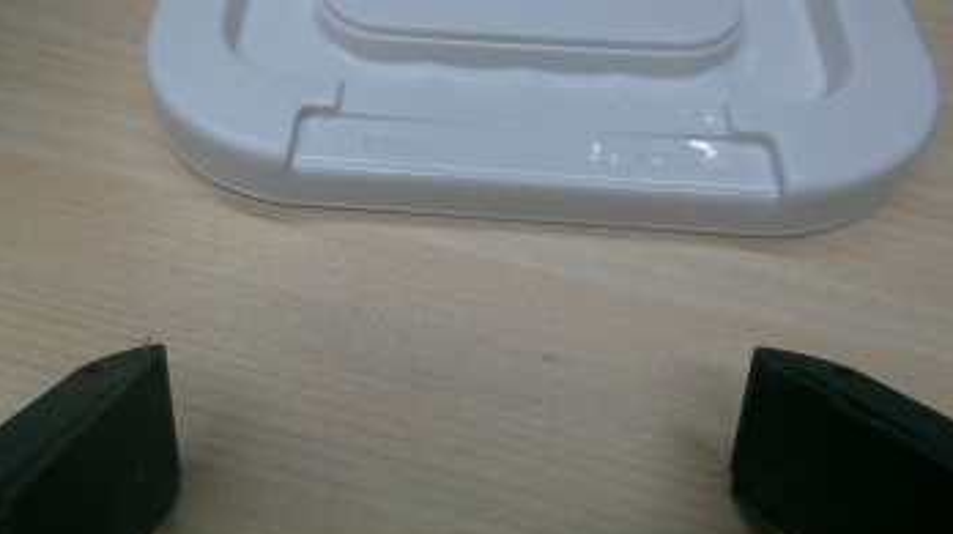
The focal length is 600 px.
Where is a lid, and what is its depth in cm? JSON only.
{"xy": [546, 105], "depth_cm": 12.6}
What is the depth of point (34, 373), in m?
0.11
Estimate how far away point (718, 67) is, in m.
0.13
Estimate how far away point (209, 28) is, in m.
0.13
